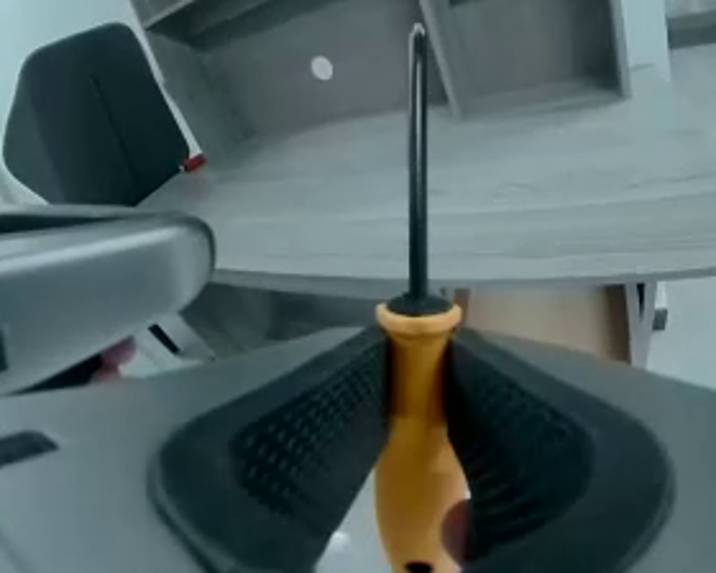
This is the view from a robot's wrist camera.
Input: Between the surface at [267, 3] and the surface at [528, 3], what's the distance?
Output: 51.8 cm
Input: What distance is the surface at [175, 21] from the camera at?
Output: 69.5 cm
Input: What's the depth to the surface at [499, 269]?
Output: 31.0 cm
Input: Is the surface at [267, 3] further back in the scene than the surface at [528, 3]? True or false?
Output: True
Input: The surface at [632, 141] — depth?
Output: 33.6 cm
Input: Camera-wise, the surface at [121, 157] or the surface at [336, 226], which is closer?
Output: The surface at [336, 226]
Input: How far do you reckon the surface at [121, 157] is from the surface at [175, 21]?
Output: 33.9 cm
